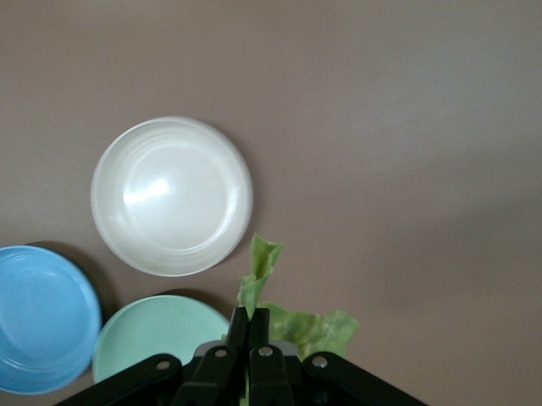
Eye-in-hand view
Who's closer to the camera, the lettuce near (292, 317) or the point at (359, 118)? lettuce near (292, 317)
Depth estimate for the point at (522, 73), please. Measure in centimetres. 40.8
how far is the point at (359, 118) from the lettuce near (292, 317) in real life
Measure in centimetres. 31.6
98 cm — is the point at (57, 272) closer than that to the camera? Yes
